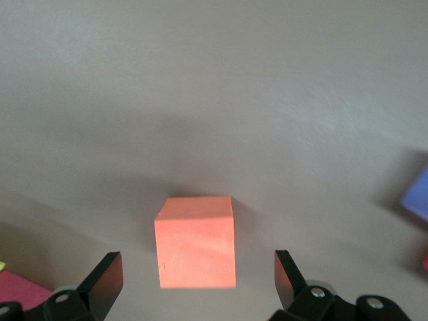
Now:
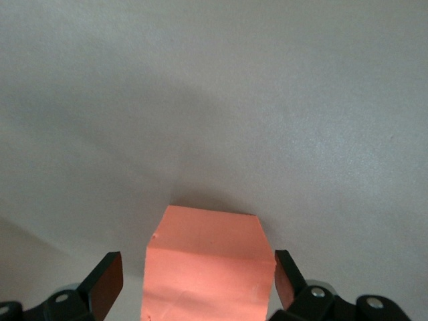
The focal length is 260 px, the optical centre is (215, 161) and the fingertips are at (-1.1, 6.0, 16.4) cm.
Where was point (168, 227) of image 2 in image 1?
[168, 209]
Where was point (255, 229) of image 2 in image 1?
[226, 202]
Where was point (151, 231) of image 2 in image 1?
[156, 213]
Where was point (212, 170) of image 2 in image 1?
[196, 169]
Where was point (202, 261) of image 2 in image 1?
[190, 223]
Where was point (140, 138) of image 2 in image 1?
[141, 152]
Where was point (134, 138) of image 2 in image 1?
[137, 153]
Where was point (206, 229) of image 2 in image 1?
[194, 207]
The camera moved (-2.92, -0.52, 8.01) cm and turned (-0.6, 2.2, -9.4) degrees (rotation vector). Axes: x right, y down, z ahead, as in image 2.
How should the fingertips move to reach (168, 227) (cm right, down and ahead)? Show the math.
In image 1: (168, 209)
Lens distortion: small
With the camera's turn undone = (168, 209) rotated by (0.6, -2.2, 9.4) degrees = (151, 197)
Parallax in y = 197 - 227 = -30 px
Pixels from centre = 197 - 161 = 36 px
Depth = (focal length * move down - pixels from centre * move ahead) / parallax = (260 * (-0.52) - 36 * 8.01) / (-30) = (-135.2 - 288.36) / (-30) = -423.56 / (-30) = 14.1 cm
Right of the camera = (x - centre x) * depth / focal length = (168 - 215) * 14.1 / 260 = -2.5 cm
Down from the camera = (y - centre y) * depth / focal length = (227 - 161) * 14.1 / 260 = 3.6 cm
From the fingertips = (right, down, depth) - fingertips = (-2.5, 3.6, 14.1) - (-1.1, 6.0, 16.4) = (-1.4, -2.4, -2.3) cm
Between the fingers? no
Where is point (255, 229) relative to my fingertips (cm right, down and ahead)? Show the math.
In image 1: (226, 202)
Lens distortion: small
With the camera's turn undone = (226, 202) rotated by (0.6, -2.2, 9.4) degrees = (209, 200)
Parallax in x = 209 - 255 = -46 px
Pixels from centre = 209 - 215 = -6 px
Depth = (focal length * move right - pixels from centre * move ahead) / parallax = (260 * (-2.92) - (-6) * 8.01) / (-46) = (-759.2 - (-48.06)) / (-46) = -711.14 / (-46) = 15.5 cm
Right of the camera = (x - centre x) * depth / focal length = (255 - 215) * 15.5 / 260 = 2.4 cm
Down from the camera = (y - centre y) * depth / focal length = (229 - 161) * 15.5 / 260 = 4.1 cm
From the fingertips = (right, down, depth) - fingertips = (2.4, 4.1, 15.5) - (-1.1, 6.0, 16.4) = (3.5, -1.9, -0.9) cm
Between the fingers? no
